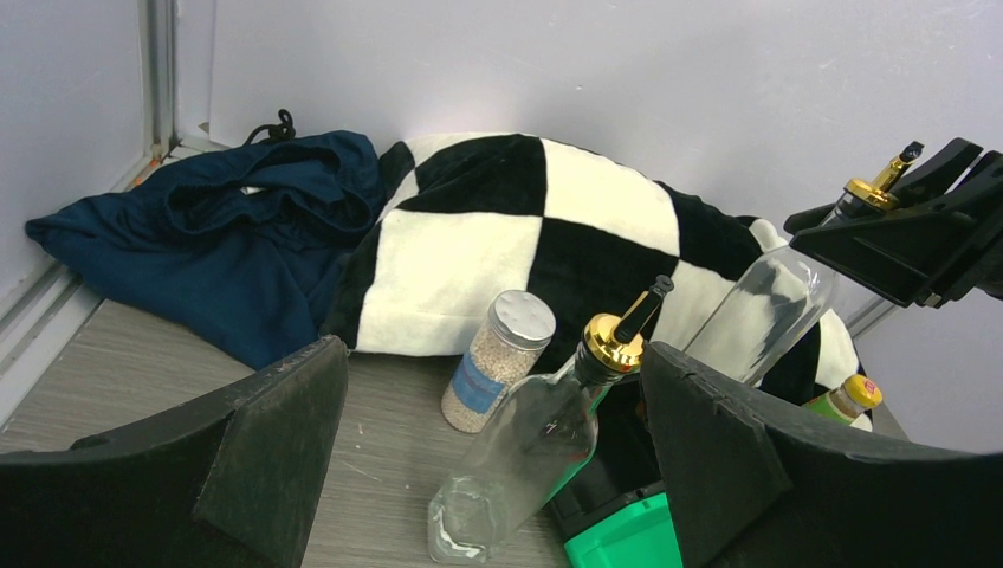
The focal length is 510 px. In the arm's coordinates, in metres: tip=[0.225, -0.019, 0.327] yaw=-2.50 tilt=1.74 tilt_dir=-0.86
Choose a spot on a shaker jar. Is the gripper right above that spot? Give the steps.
Shaker jar: at (513, 336)
Going straight down, the gripper lands: below the image
Offset right in the image ≈ 0.083 m
Offset up in the image ≈ 0.189 m
Image right, in the arm's axes = (cos(yaw), sin(yaw)) = (cos(-2.50), sin(-2.50)) = (-0.801, -0.598)
Image up, in the arm's axes = (-sin(yaw), cos(yaw)) = (0.598, -0.801)
Move = offset right × image right + offset up × image up = 0.083 × (-0.801, -0.598) + 0.189 × (0.598, -0.801) = (0.047, -0.201) m
New position = tip + move = (0.225, -0.019) + (0.047, -0.201) = (0.272, -0.220) m
Length of the move = √(0.047² + (-0.201)²) = 0.206 m
Lined up (within 0.02 m)? 0.206 ≥ 0.02, so no
